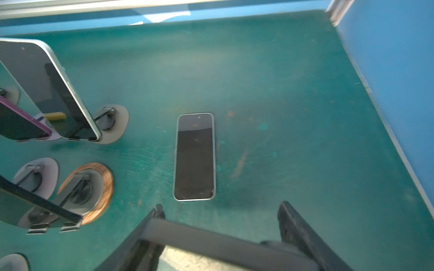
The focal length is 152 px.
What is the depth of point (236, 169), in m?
0.272
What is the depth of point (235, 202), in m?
0.252
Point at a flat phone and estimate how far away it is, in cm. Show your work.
Position in the image: (194, 157)
Edges: (175, 157), (215, 156)
Apparent size = √((215 − 175)² + (157 − 156)²) = 40 px
True size ≈ 7.4 cm
Distance from the camera = focal length × true size / apparent size = 152 × 7.4 / 40 = 28.1 cm
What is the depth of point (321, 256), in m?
0.058
